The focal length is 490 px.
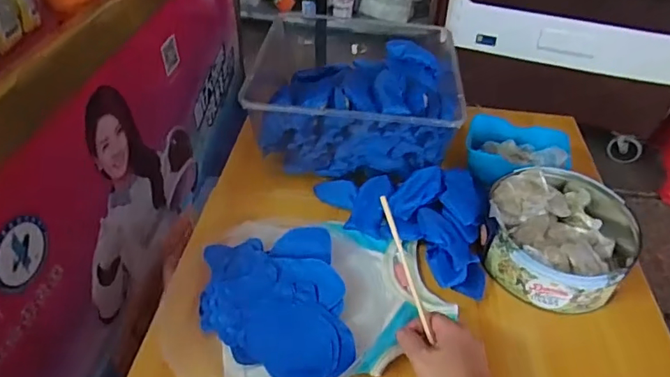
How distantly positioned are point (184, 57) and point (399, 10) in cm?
114.6

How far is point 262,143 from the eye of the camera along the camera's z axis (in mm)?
686

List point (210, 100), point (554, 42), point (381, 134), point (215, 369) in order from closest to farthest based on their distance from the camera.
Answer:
point (215, 369) → point (381, 134) → point (210, 100) → point (554, 42)

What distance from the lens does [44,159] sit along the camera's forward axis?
590 mm

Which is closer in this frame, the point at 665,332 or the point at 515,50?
the point at 665,332

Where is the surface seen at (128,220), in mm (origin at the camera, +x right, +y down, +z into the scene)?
(-323, 50, 798)

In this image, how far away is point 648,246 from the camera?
1.257m

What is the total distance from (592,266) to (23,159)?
636 mm

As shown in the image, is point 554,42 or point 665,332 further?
point 554,42

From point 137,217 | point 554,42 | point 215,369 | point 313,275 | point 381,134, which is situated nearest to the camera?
point 215,369

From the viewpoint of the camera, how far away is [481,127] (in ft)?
2.446

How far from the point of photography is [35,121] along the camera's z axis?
0.560 meters

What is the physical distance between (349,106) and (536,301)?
345 mm

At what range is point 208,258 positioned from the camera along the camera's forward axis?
59.4 centimetres

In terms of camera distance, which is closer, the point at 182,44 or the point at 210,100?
the point at 182,44

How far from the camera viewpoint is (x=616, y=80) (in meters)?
1.291

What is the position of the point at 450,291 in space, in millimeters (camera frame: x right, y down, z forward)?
(141, 125, 591)

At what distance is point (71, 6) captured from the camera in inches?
25.81

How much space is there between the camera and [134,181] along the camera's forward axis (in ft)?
2.637

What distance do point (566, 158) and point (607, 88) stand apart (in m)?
0.798

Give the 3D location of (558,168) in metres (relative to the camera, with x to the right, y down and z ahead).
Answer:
(0.320, -0.029, 0.685)

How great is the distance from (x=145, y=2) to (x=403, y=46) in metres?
0.406

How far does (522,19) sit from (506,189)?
79.4cm
